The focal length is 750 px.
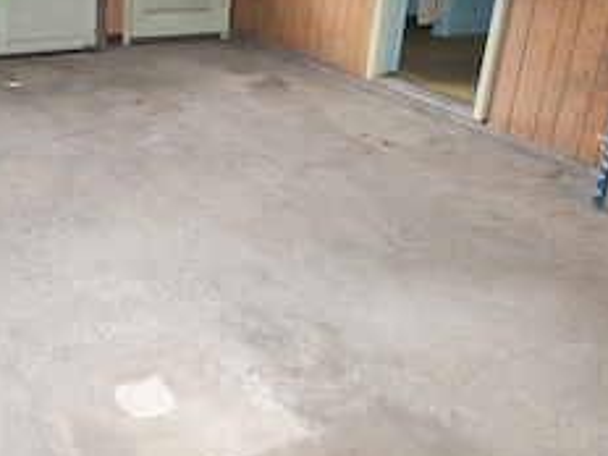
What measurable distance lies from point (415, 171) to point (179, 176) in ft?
4.18

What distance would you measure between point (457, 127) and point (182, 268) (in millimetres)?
2539

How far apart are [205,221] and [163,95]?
1913 mm

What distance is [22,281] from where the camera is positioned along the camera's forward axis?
8.88 feet

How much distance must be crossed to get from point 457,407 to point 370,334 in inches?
15.7

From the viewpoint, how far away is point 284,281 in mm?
2993

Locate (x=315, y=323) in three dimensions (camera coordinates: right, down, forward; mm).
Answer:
(14, 327, 2765)

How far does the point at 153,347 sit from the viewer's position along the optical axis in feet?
8.19

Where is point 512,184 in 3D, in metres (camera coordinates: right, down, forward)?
(1.01, -0.24, 4.17)

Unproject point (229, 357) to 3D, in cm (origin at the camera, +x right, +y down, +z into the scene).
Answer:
(-26, 42, 251)

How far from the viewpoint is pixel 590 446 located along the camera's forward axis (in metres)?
2.42

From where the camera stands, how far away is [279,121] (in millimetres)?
4720

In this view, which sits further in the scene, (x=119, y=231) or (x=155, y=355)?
(x=119, y=231)

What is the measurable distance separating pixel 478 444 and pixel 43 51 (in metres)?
4.61

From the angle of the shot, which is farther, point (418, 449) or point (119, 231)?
point (119, 231)

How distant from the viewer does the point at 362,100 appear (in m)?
5.30

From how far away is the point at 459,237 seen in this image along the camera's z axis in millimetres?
3540

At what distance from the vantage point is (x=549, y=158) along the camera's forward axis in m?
4.50

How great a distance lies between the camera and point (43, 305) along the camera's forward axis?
2.60 metres

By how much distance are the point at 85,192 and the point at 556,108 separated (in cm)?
260
